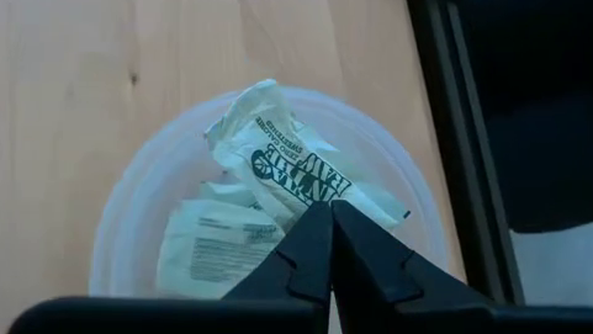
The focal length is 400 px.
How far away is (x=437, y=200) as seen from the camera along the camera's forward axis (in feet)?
0.675

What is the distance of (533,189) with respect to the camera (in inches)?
22.60

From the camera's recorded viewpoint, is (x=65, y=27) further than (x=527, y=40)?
No

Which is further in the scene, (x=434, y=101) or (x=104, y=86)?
(x=434, y=101)

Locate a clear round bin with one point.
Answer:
(128, 201)

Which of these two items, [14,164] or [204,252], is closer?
[204,252]

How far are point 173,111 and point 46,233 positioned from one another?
0.222 feet

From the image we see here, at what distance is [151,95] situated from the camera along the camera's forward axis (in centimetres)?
16.7

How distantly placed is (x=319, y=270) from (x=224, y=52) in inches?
5.42

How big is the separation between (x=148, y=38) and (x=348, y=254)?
0.138m

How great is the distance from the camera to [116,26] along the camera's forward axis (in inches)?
6.57

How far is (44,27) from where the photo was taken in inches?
6.19

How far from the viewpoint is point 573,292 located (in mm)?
1172

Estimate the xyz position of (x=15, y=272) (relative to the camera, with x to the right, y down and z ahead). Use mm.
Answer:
(-102, 39, 141)

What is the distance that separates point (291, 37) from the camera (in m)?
0.193

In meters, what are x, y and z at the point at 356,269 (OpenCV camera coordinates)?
(0.011, 0.019, 0.076)

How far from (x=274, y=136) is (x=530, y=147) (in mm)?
558

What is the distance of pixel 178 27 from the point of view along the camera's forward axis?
0.176m
